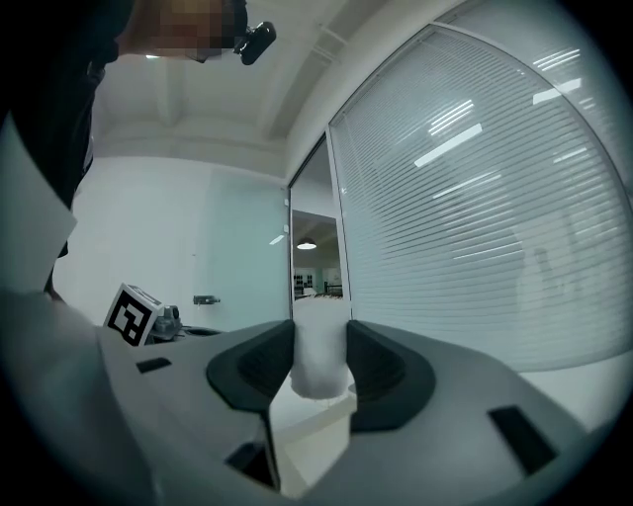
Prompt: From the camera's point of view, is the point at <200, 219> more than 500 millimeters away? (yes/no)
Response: Yes.

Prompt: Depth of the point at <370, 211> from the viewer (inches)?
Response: Roughly 25.7 inches.

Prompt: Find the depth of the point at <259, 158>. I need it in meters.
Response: Approximately 1.745 meters.

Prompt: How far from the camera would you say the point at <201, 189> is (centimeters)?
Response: Roughly 118.8 centimeters.

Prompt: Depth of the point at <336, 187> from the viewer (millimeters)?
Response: Depth: 872 millimeters.

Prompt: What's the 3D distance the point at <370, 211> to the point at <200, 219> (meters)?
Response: They're about 1.416 meters apart.

